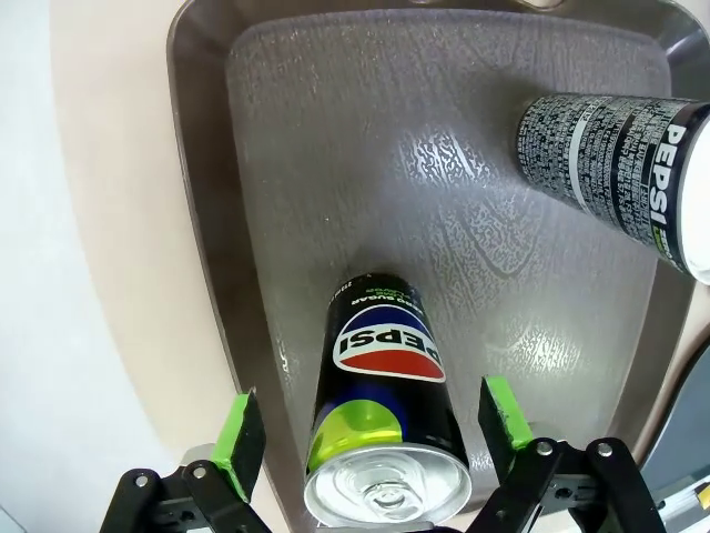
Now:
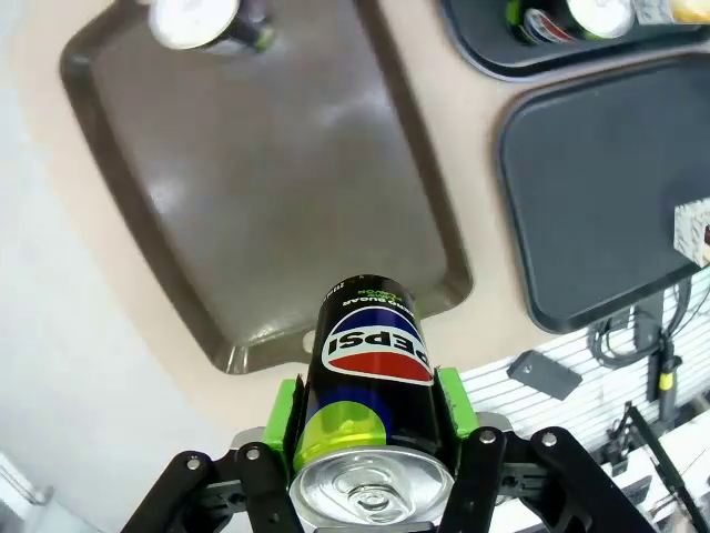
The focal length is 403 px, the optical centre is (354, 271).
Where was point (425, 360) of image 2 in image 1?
moved
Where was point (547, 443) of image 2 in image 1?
on the gripper
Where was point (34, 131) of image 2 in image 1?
[71, 124]
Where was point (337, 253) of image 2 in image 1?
hidden
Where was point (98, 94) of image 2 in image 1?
[241, 116]
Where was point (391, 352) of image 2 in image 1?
moved
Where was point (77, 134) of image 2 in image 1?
[164, 171]
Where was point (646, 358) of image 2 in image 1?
hidden
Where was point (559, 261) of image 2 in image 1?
[665, 458]
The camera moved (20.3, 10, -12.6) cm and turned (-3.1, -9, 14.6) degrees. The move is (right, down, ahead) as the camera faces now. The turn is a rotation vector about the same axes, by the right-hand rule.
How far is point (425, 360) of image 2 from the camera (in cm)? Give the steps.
In image 1: it moved, so can't triangulate
Depth by eye ≈ 14.3 cm
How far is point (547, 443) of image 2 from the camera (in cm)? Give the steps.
In image 1: it moves with the camera, so can't triangulate
Depth by eye ≈ 9.4 cm
